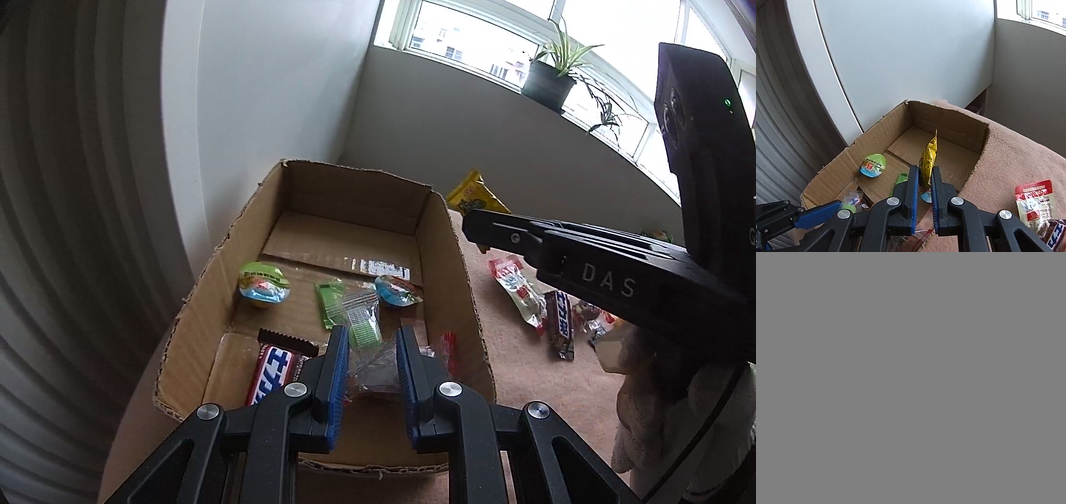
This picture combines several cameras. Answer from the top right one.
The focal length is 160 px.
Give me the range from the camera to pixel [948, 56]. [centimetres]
37.1 cm.

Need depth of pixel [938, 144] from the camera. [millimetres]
271 mm.

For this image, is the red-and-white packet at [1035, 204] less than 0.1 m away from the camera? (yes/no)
No.

